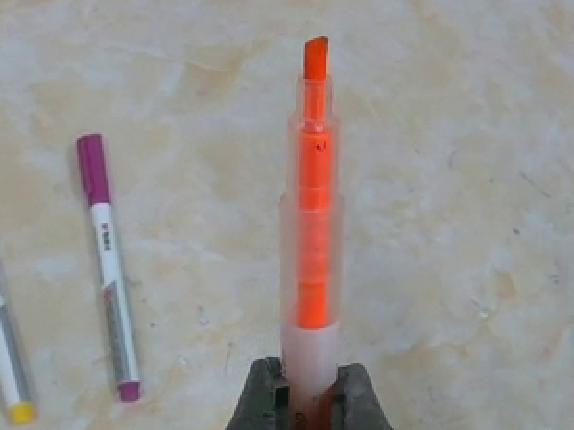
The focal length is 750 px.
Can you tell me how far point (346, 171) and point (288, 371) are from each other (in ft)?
1.037

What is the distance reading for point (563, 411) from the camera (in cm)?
39.7

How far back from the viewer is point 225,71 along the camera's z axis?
1.466 ft

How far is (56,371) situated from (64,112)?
142 mm

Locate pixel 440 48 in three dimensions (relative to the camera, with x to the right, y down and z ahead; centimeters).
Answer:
(10.1, -10.7, 49.8)

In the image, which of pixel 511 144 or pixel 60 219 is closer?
pixel 60 219

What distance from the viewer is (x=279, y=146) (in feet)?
1.414

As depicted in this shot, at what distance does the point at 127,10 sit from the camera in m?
0.450

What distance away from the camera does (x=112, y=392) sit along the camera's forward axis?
345 millimetres

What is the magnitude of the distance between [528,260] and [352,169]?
0.117 metres

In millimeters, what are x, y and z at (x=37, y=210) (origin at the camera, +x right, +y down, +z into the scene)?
(-124, -2, 378)

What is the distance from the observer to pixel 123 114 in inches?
16.38

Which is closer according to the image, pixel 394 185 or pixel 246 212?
pixel 246 212

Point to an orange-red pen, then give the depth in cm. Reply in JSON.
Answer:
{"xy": [313, 210], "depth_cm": 11.3}

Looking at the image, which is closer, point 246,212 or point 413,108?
point 246,212

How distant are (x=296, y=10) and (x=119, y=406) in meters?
0.270

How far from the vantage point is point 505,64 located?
1.665ft

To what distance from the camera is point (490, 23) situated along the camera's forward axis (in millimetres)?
521
